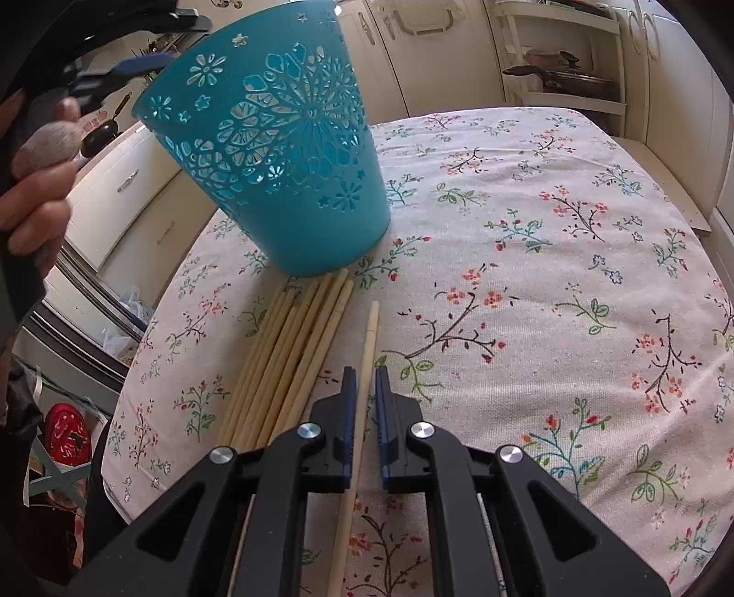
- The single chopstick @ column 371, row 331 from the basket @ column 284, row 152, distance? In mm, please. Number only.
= 99
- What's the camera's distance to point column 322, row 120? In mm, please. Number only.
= 112
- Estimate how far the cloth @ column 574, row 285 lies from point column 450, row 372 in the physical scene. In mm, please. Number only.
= 82
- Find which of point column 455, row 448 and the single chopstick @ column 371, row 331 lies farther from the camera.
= single chopstick @ column 371, row 331
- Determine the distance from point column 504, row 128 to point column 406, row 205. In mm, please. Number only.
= 164
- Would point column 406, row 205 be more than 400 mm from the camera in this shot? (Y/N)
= N
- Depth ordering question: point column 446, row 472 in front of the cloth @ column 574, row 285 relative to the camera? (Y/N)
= Y
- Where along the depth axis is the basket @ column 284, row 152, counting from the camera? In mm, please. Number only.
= 114
